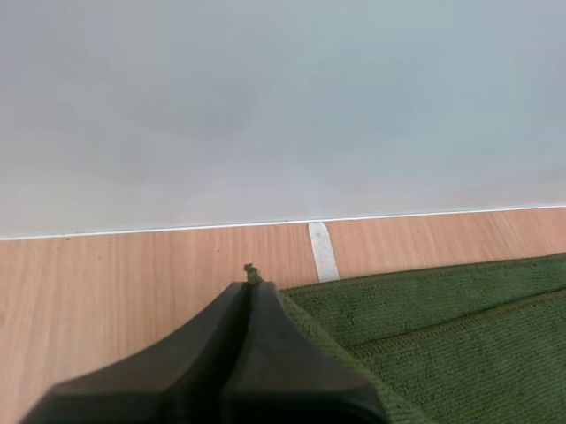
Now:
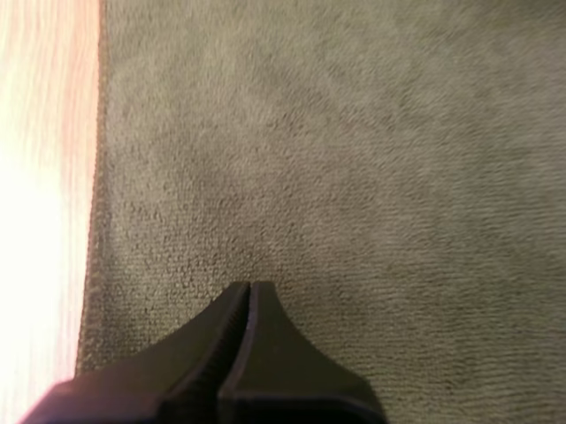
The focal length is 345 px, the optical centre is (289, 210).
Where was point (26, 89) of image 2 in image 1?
out of view
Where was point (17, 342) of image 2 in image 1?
out of view
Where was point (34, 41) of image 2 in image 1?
out of view
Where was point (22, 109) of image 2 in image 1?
out of view
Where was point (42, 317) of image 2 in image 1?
out of view
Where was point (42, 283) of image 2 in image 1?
out of view
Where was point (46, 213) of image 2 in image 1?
out of view
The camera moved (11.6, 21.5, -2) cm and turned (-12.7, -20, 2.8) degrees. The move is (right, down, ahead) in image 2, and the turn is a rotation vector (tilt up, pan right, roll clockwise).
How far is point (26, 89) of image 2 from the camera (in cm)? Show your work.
Match in image 1: out of view, so can't triangulate
Depth ≈ 16.8 cm
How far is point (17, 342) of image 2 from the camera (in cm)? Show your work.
Match in image 1: out of view, so can't triangulate
Depth ≈ 14.5 cm
